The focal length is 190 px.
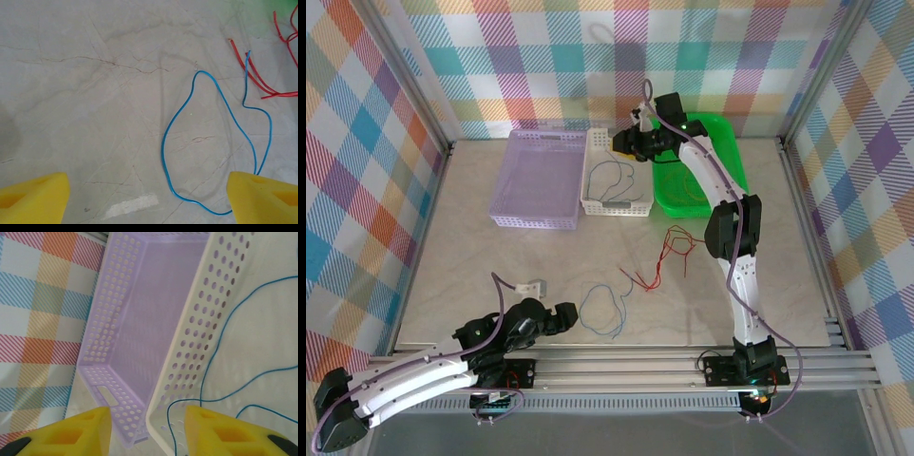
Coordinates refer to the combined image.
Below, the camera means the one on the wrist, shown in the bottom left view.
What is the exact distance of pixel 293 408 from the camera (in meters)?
0.199

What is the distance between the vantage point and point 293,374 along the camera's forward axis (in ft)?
0.663

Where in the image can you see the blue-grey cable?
(252, 380)

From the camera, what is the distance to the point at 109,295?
42.1 centimetres

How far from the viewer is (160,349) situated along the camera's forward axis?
1.165 feet

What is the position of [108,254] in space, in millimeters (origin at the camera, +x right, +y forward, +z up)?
(-82, 384, 181)

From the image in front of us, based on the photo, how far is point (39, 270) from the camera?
1.819 feet

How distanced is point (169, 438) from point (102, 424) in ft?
0.556

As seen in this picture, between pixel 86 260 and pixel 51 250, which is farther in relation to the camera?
pixel 86 260

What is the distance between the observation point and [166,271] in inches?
14.31

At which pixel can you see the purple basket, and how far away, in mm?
(136, 323), 419 mm

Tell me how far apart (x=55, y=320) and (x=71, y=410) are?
0.314 metres

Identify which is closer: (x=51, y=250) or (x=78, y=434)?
(x=78, y=434)

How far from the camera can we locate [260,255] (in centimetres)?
23.6

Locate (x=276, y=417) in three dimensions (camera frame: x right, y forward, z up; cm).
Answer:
(13.7, 21.0, -7.9)

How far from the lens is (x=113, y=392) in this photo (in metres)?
0.386

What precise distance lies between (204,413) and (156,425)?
17.3 centimetres

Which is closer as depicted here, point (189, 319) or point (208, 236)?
point (189, 319)

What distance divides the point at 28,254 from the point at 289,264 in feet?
1.993
